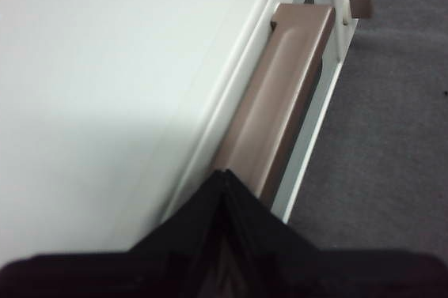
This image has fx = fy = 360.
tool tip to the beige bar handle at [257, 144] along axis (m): 0.022
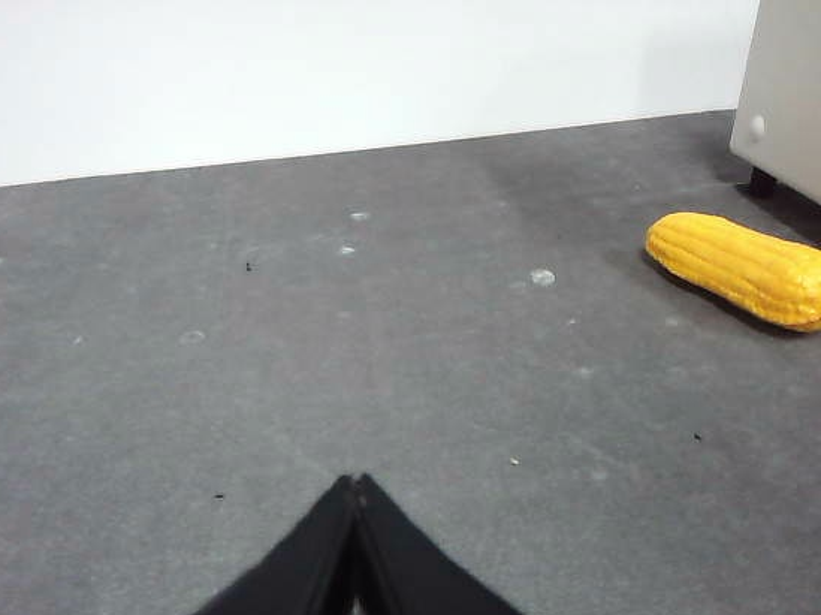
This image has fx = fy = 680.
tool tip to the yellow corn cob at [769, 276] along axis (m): 0.250
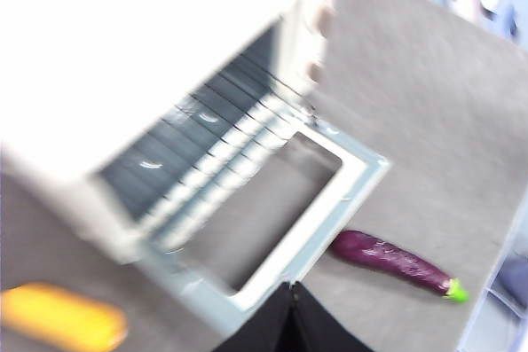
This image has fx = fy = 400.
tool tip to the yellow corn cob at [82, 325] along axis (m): 0.234
